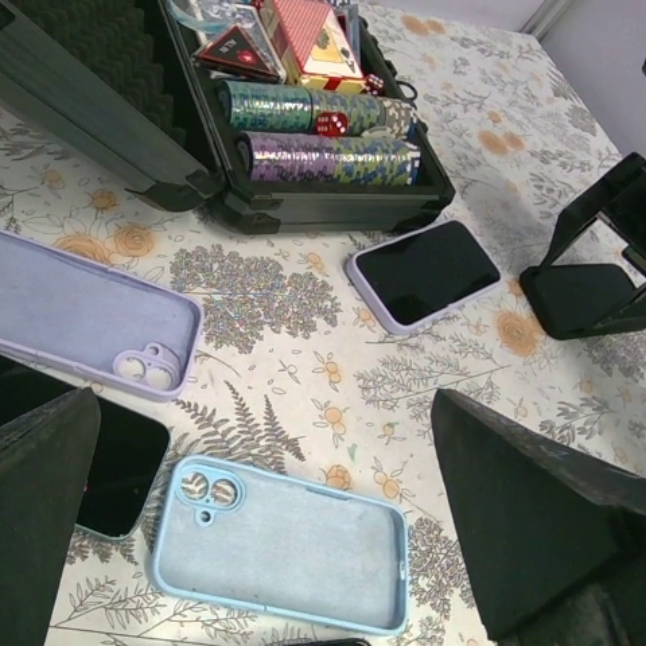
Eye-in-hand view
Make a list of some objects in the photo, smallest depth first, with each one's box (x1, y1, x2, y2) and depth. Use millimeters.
light blue phone case: [152, 456, 409, 635]; 325 mm
purple patterned cylinder: [237, 132, 420, 186]; 400 mm
red dice: [315, 112, 349, 137]; 442 mm
lavender phone case: [345, 221, 499, 335]; 449 mm
black smartphone: [346, 221, 501, 334]; 468 mm
red and yellow box: [260, 0, 365, 94]; 471 mm

